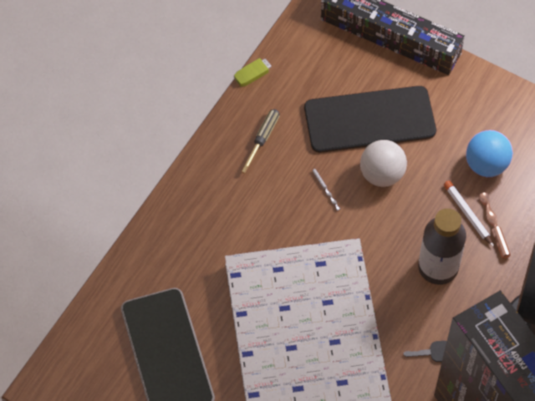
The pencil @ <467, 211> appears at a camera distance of 195cm.
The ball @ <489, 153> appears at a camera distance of 194cm.
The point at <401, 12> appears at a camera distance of 205cm.
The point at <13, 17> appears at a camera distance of 307cm.
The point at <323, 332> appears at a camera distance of 186cm.
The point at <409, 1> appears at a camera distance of 308cm.
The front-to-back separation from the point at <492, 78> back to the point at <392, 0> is 103cm.
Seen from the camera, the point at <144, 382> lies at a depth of 185cm.
